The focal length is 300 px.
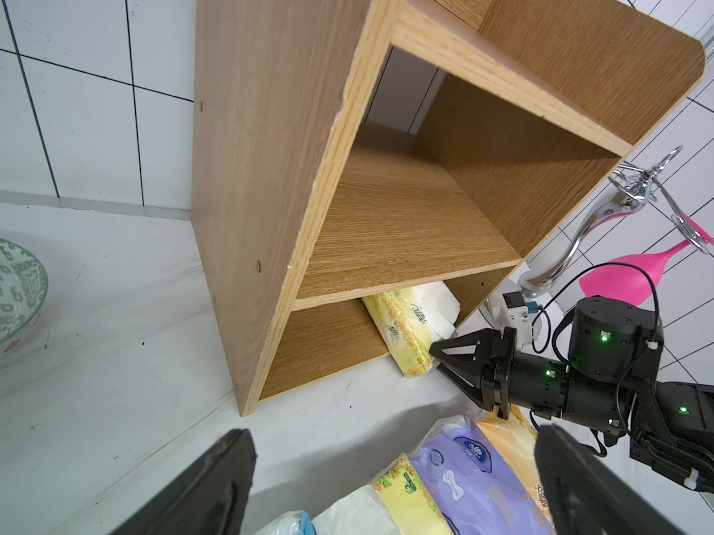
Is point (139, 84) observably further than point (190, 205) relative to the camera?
No

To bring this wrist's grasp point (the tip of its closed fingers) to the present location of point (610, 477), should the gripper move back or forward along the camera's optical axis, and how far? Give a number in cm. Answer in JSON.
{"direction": "back", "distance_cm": 3.1}

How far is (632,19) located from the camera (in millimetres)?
255

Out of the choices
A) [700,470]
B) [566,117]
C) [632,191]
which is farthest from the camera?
[632,191]

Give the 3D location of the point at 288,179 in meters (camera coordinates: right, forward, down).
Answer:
(-0.033, 0.155, -0.042)

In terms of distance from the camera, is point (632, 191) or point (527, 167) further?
point (632, 191)

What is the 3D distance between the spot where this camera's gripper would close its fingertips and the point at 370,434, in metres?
0.262

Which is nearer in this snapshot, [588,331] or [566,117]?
[566,117]

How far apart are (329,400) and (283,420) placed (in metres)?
0.052

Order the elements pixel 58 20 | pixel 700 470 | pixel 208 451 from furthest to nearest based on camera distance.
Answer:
pixel 58 20, pixel 700 470, pixel 208 451

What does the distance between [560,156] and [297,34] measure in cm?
31.0

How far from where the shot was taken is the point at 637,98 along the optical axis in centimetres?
25.6

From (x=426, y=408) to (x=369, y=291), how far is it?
0.718 feet

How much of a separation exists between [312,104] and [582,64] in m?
0.328

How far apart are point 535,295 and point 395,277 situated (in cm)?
40.3

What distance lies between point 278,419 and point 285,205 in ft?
0.747

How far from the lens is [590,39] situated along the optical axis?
28.3 cm

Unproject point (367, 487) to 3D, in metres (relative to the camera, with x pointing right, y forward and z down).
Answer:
(0.009, 0.246, 0.170)

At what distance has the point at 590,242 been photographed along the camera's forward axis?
683mm

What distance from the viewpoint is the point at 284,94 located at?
5.96 inches

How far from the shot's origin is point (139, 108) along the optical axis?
13.89 inches

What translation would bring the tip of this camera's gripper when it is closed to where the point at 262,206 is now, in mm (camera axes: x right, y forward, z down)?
(-67, 99, -86)

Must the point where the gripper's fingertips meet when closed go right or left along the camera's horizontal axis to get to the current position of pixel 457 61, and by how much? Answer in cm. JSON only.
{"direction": "right", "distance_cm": 3.1}

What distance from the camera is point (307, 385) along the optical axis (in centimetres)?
32.4

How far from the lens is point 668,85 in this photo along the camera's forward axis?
0.239 m

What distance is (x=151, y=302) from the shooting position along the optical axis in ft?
1.102

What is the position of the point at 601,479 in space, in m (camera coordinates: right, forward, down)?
(0.055, 0.062, 0.045)
